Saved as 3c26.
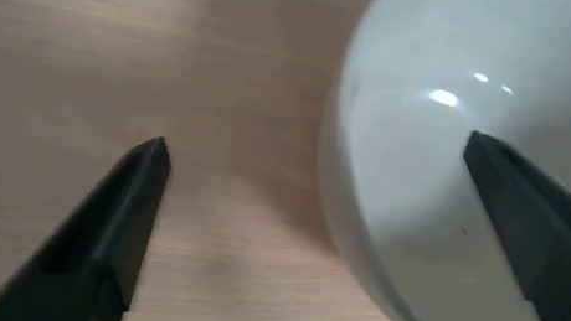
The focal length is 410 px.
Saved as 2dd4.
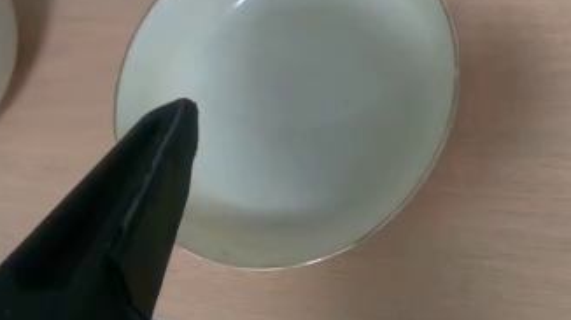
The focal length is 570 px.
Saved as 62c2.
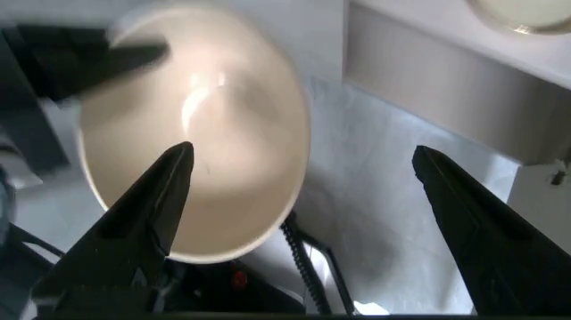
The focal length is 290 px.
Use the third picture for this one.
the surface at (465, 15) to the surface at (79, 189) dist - 84.6 cm
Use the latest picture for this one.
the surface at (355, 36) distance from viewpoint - 61.7 cm
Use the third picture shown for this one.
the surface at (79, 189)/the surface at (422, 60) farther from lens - the surface at (79, 189)
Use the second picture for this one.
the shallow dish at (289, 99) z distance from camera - 25.9 cm
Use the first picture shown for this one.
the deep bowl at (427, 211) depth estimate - 16.4 cm
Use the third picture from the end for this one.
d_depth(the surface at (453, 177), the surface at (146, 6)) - 2.4 cm
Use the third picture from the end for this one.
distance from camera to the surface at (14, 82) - 12.6 cm
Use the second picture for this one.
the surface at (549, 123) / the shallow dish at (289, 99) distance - 11.2 cm
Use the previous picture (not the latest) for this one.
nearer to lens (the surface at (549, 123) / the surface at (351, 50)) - the surface at (549, 123)
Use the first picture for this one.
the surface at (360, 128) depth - 16.0 cm
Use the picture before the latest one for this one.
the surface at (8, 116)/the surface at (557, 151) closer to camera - the surface at (557, 151)
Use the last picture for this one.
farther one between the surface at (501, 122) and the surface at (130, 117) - the surface at (501, 122)
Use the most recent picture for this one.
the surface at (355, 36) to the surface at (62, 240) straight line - 89.8 cm
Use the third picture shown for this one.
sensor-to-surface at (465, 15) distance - 32.9 cm
